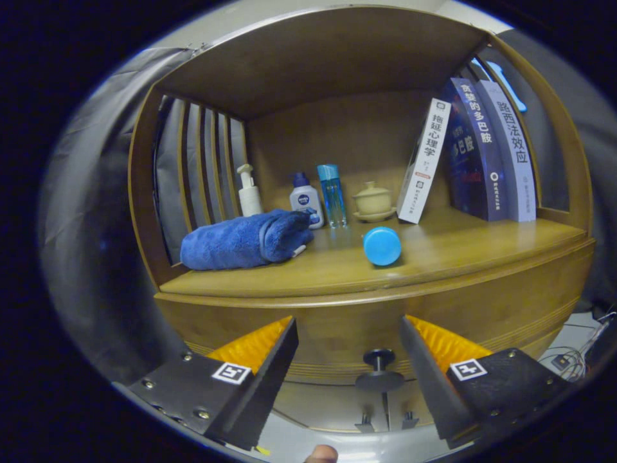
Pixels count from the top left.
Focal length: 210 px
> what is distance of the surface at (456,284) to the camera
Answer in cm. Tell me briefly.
Approximately 11.6 centimetres.
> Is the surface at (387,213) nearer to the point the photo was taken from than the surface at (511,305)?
No.
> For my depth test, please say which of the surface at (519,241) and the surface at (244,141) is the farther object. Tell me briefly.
the surface at (244,141)
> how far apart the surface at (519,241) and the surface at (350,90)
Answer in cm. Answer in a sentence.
My estimate is 50.6 centimetres.
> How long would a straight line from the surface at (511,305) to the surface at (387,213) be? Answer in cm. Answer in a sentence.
The distance is about 29.3 centimetres.
